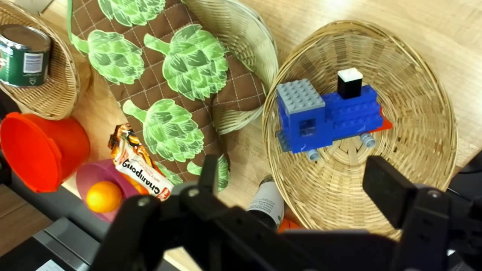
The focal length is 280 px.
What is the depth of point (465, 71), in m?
0.268
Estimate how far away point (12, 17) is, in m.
0.436
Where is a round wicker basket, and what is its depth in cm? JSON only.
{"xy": [49, 100], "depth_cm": 46.9}
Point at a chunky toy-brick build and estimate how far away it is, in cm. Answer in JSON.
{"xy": [327, 117], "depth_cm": 25.9}
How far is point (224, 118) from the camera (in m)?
0.345
